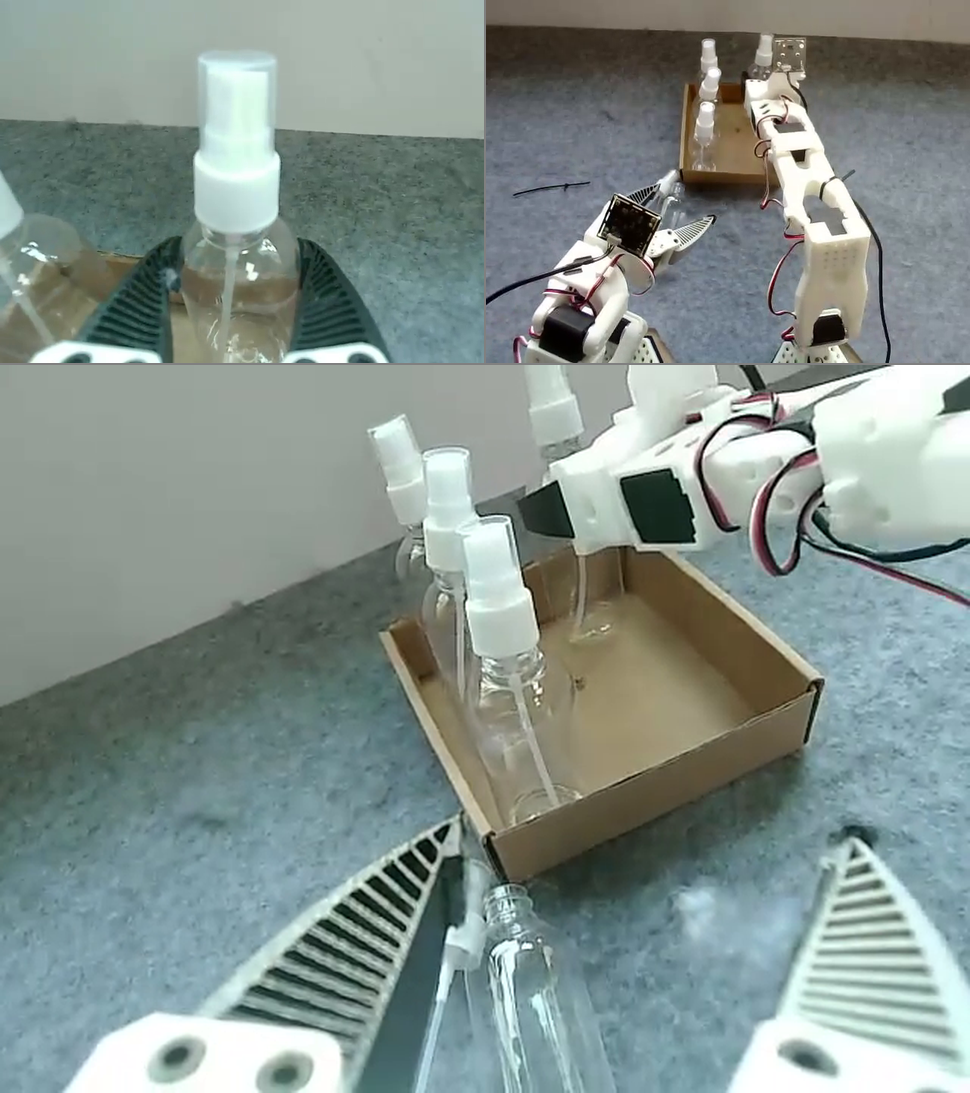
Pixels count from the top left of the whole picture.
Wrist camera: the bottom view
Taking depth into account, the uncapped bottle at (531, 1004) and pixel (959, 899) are 16.0 centimeters apart.
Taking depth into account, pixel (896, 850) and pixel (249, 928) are 27.0 centimeters apart.
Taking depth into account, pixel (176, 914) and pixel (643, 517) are 26.8 centimeters apart.
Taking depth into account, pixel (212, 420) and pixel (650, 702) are 30.9 centimeters apart.
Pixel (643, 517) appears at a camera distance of 24.2 centimeters.
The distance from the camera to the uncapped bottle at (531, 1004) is 25.6 centimeters.
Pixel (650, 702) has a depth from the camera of 33.7 centimeters.
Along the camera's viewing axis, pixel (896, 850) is 26.4 centimeters out.
